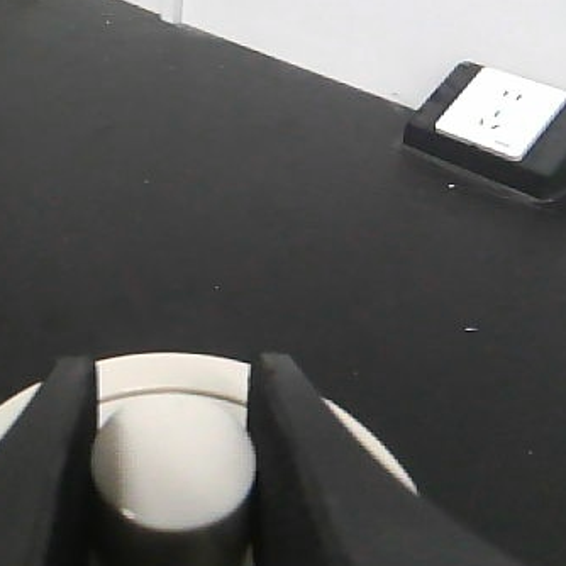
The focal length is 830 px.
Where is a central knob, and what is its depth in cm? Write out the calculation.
Pixel: (172, 458)
Endpoints: (99, 501), (246, 501)
Apparent size = 246 - 99 = 147 px
True size: about 1.9 cm
Depth = focal length * true size / apparent size = 830 * 1.9 / 147 = 10.7 cm
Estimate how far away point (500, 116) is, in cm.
76.5
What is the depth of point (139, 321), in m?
0.558
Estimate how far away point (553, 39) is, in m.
0.767
